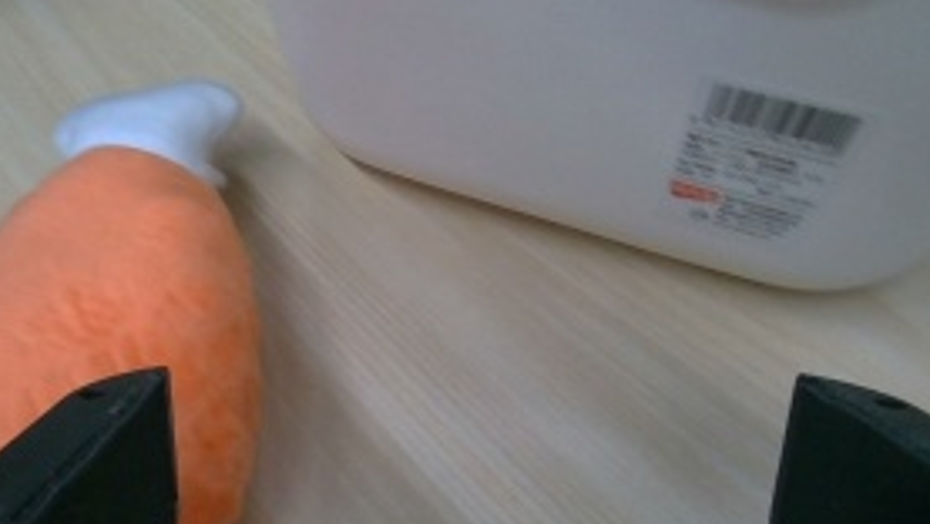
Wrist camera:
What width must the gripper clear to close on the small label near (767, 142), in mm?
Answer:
27 mm
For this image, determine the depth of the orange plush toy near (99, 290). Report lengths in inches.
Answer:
5.5 in
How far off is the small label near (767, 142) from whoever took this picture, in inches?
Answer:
5.2 in
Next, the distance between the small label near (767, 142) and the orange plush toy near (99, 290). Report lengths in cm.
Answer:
12.8 cm
